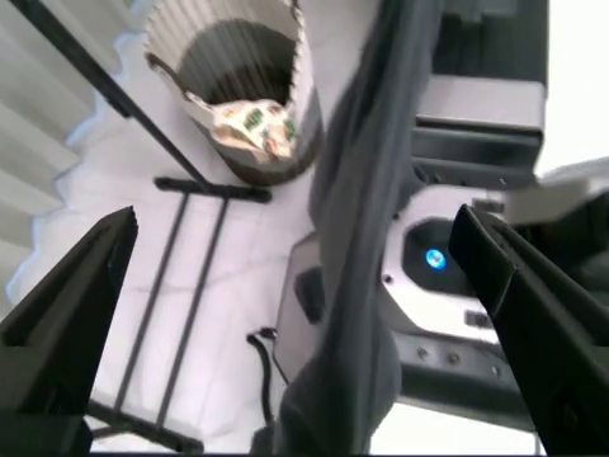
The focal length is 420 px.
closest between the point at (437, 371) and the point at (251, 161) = The point at (437, 371)
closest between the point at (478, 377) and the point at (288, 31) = The point at (478, 377)
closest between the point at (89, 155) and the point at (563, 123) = The point at (563, 123)
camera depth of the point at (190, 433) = 105.5 centimetres
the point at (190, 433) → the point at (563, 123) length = 123.1 centimetres
